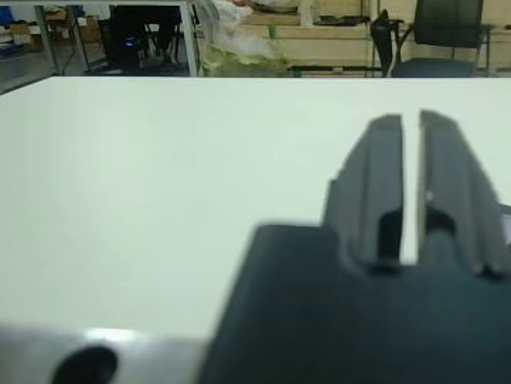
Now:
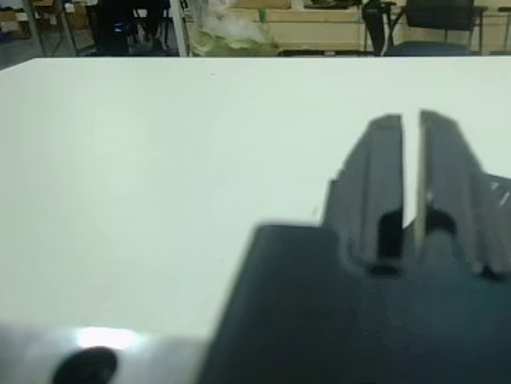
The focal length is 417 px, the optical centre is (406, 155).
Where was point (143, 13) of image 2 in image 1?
[155, 28]
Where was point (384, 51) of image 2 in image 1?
[391, 68]
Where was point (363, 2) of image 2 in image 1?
[371, 19]
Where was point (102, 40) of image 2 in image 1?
[113, 53]
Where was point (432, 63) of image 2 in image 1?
[445, 84]
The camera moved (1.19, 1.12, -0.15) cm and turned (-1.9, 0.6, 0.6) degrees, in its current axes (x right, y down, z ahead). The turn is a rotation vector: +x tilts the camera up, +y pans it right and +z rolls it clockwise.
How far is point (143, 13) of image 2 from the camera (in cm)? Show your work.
Match in image 1: (155, 28)
Lens distortion: small
Corrected for the turn = (155, 28) rotated by (1.9, -0.6, -0.6) degrees = (145, 15)
Disparity in x = 145 - 143 = 2 px, too small to triangulate
Depth by eye ≈ 299.5 cm
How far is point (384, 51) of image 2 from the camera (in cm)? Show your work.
Match in image 1: (391, 68)
Lens distortion: small
Corrected for the turn = (391, 68) rotated by (1.9, -0.6, -0.6) degrees = (386, 54)
Disparity in y = 54 - 51 = 3 px, too small to triangulate
Depth by eye ≈ 249.5 cm
